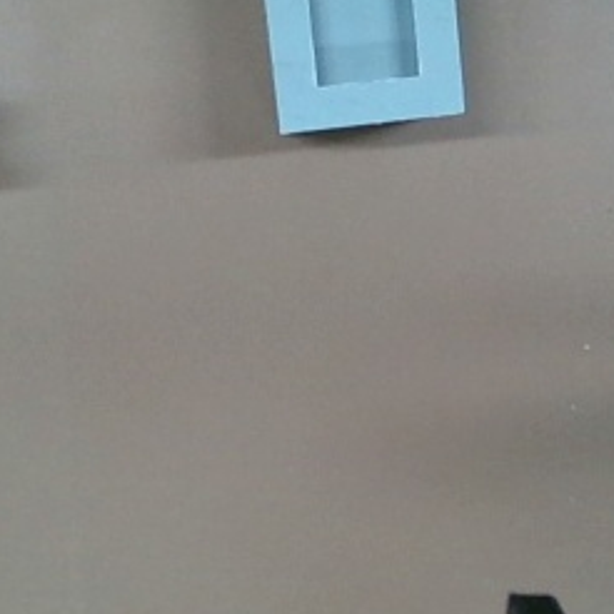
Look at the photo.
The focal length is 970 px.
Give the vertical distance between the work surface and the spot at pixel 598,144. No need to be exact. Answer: 0 mm
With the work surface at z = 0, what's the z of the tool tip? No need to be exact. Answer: 395 mm
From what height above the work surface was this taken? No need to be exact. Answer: 542 mm
